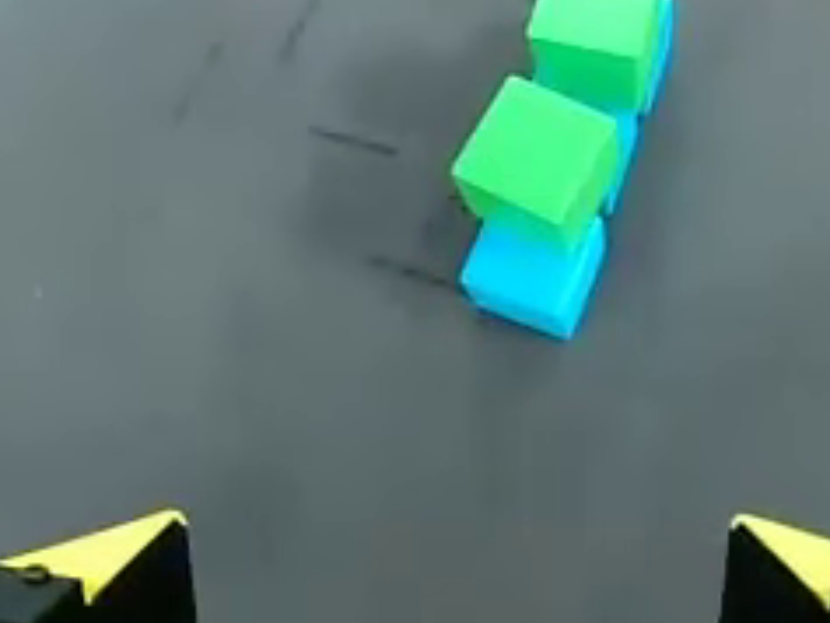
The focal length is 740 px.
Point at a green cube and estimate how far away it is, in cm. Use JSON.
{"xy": [534, 169], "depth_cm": 17.0}
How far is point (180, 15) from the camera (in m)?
0.289
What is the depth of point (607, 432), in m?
0.205
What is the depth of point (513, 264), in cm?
19.5
